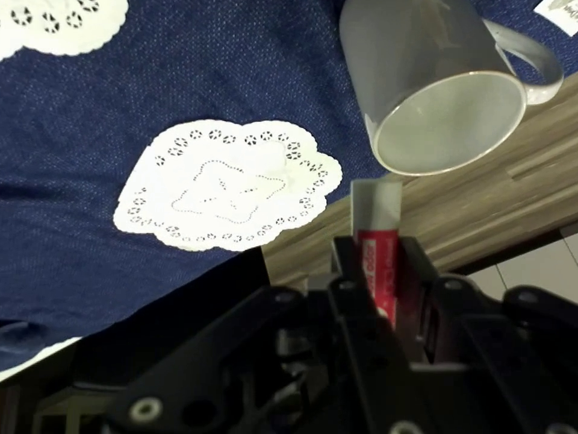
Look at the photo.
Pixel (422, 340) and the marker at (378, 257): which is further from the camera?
The marker at (378, 257).
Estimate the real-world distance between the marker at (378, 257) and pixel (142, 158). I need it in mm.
About 334mm.
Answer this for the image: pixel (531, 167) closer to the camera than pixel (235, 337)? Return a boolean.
False
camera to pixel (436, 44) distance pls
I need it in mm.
About 250mm.
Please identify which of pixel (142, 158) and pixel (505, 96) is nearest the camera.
Pixel (505, 96).
